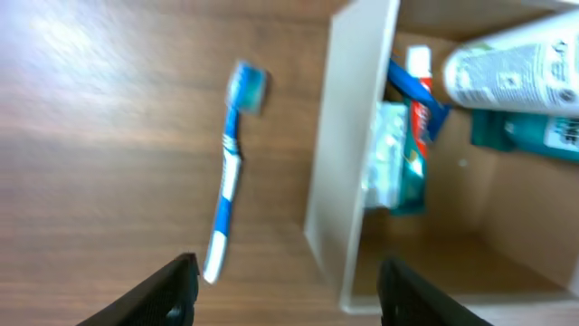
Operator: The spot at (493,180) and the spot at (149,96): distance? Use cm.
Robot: 32.0
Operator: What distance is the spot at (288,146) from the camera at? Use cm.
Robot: 25.0
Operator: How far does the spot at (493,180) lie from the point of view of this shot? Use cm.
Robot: 28.5
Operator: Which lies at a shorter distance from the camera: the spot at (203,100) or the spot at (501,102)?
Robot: spot at (501,102)
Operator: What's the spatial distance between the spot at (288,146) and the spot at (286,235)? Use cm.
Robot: 8.3
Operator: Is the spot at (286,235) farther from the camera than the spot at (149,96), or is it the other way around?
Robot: spot at (286,235)
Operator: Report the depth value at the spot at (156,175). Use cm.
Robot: 23.8
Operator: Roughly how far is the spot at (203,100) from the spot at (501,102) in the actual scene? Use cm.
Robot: 21.2
